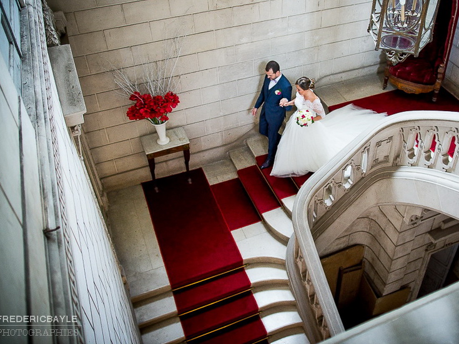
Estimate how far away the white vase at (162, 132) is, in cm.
655.9
